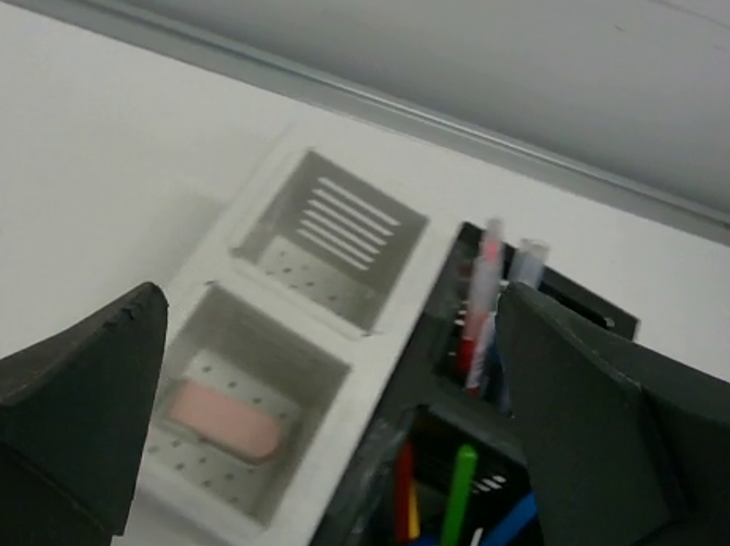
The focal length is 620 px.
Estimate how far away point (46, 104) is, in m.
0.451
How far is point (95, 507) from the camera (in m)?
0.103
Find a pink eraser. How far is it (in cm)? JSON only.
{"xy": [217, 417], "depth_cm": 31.7}
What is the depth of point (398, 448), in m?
0.264
